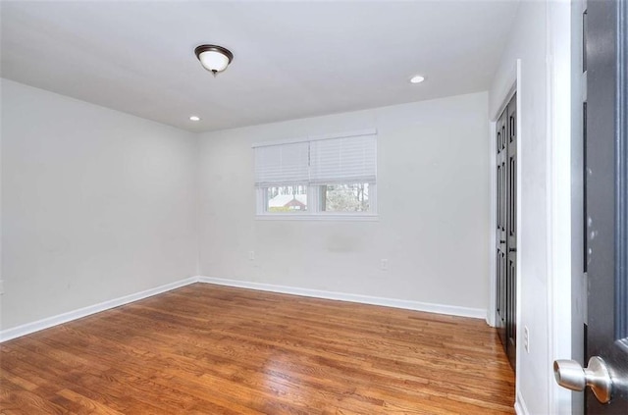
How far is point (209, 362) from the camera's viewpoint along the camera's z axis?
2.38m

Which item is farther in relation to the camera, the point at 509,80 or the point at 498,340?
the point at 498,340

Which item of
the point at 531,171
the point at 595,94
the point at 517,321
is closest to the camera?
the point at 595,94

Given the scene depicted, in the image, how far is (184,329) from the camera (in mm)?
3027

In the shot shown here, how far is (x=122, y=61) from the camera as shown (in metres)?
2.46

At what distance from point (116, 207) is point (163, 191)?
0.70 meters

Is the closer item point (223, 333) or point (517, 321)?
point (517, 321)

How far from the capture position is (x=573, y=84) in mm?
1027

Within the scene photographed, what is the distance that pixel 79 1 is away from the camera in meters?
1.76

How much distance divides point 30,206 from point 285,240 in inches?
109

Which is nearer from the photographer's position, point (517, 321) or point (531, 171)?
point (531, 171)

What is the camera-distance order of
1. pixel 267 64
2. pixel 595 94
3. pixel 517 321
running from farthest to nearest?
1. pixel 267 64
2. pixel 517 321
3. pixel 595 94

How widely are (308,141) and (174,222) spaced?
2357 millimetres

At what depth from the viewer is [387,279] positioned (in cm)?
366

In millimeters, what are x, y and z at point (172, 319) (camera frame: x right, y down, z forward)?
(-1558, 1229, 3293)

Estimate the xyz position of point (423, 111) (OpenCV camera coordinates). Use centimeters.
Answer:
(127, -111, 347)

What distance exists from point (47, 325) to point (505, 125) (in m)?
4.74

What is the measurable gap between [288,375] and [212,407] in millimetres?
555

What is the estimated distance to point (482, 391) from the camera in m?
1.96

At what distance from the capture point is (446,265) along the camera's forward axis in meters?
3.39

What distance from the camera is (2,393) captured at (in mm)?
2002

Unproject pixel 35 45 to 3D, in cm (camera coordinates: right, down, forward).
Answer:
(-206, -120, 222)

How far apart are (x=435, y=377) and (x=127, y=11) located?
10.4 ft
